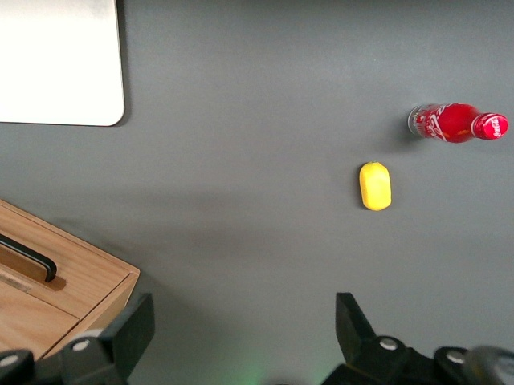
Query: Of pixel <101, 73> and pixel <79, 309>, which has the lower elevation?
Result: It's pixel <101, 73>.
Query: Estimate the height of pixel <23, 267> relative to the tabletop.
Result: Its height is 4.5 inches.
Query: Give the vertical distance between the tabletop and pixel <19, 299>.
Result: It's 6.4 inches up.
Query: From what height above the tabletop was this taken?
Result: The camera is at 20.8 inches.
